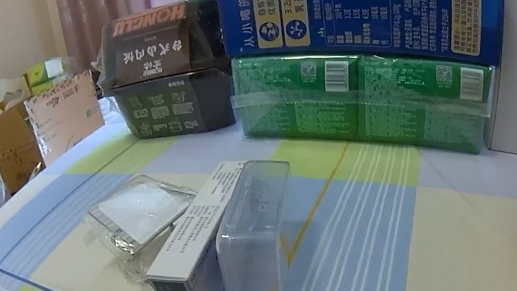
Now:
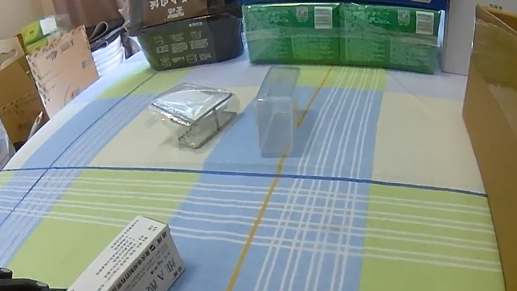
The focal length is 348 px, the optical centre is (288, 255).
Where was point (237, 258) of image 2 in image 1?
out of view
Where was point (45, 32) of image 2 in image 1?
[50, 75]
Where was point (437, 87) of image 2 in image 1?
[485, 175]
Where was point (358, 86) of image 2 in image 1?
[382, 178]
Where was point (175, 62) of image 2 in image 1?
[157, 130]
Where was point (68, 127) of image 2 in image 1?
[29, 209]
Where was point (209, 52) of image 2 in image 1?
[196, 119]
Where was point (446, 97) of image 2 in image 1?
[501, 194]
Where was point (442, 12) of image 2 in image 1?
[493, 68]
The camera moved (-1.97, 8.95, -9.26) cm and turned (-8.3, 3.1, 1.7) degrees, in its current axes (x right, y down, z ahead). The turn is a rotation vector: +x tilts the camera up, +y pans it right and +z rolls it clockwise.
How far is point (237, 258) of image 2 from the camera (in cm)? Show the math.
Same point in image 1: out of view, so can't triangulate
Estimated depth ≈ 21.9 cm
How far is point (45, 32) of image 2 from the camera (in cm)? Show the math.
Same point in image 1: (50, 75)
Lens distortion: too large to triangulate
Estimated depth ≈ 87.0 cm
